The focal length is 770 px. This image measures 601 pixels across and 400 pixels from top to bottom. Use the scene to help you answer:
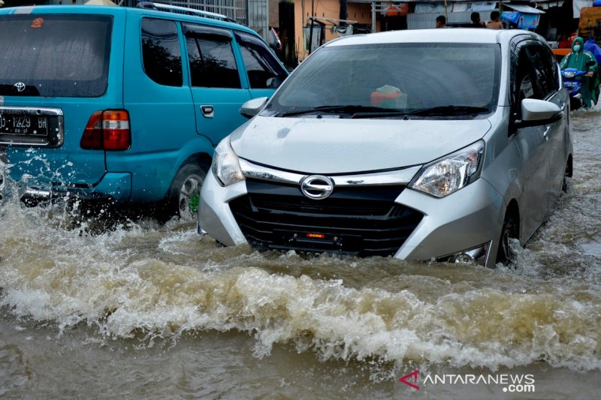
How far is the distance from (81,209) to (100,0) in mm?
7282

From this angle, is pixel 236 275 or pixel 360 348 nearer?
pixel 360 348

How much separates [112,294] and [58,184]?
150cm

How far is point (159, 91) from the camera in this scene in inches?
230

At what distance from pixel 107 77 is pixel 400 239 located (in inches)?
100

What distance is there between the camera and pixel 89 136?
5410 mm

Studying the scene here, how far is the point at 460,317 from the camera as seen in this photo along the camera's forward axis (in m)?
3.73

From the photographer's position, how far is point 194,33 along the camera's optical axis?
6.61 meters

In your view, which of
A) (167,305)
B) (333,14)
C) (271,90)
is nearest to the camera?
(167,305)

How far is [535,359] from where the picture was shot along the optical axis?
352 centimetres

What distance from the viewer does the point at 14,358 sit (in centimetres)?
380

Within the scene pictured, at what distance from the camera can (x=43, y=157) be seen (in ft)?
18.1

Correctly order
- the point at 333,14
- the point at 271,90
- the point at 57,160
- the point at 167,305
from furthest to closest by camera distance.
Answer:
the point at 333,14 > the point at 271,90 > the point at 57,160 > the point at 167,305

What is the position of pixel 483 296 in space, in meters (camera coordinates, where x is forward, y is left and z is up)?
(3.87, -0.91, -0.48)

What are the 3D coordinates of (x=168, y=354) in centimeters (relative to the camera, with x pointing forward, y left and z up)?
(376, 64, -75)

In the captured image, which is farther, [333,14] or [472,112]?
[333,14]

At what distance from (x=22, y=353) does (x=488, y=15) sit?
3416 centimetres

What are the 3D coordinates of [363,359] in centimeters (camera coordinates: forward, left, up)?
(356, -29, -74)

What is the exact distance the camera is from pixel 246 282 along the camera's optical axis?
164 inches

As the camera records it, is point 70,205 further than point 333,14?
No

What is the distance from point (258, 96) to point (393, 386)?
439 centimetres

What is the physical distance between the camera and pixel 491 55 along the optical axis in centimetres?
527

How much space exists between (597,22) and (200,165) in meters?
23.4
